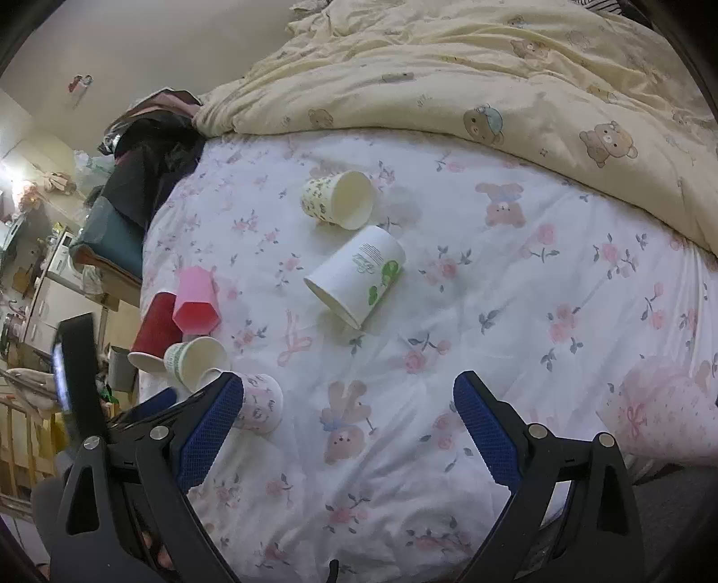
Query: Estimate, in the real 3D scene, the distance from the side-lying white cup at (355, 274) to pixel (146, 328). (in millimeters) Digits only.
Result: 330
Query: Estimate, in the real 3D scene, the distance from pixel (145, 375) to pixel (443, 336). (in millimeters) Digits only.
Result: 461
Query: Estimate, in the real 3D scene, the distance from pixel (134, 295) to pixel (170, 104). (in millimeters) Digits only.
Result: 843
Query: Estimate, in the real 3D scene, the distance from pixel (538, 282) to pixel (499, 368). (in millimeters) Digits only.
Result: 83
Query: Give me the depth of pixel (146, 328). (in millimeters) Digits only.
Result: 332
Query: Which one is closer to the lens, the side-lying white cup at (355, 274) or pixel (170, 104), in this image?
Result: side-lying white cup at (355, 274)
